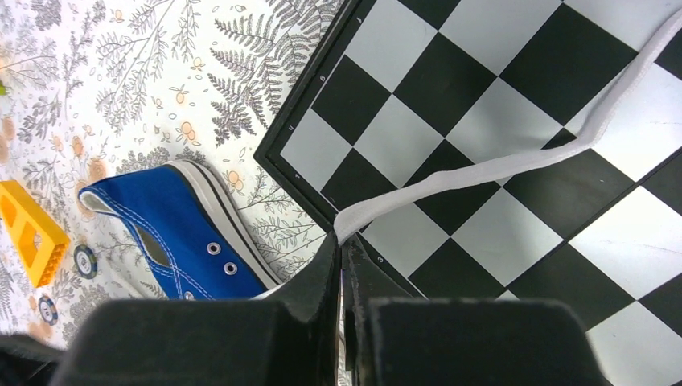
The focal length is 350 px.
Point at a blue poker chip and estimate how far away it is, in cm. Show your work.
Pixel: (84, 255)
Endpoints: (82, 245), (88, 278)
Size in pixels = sqrt((88 - 82)^2 + (278 - 245)^2) = 34 px
Actual size ≈ 3.9 cm
Distance from the camera = focal length * actual size / size in pixels = 350 * 3.9 / 34 = 40.1 cm
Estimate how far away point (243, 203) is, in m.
0.27
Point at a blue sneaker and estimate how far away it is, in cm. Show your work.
Pixel: (169, 201)
Endpoints: (149, 265), (226, 194)
Size in pixels = sqrt((226 - 149)^2 + (265 - 194)^2) = 105 px
Actual size ≈ 7.0 cm
Distance from the camera = focal length * actual size / size in pixels = 350 * 7.0 / 105 = 23.3 cm
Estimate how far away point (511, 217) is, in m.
0.16
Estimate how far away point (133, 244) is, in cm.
34.0
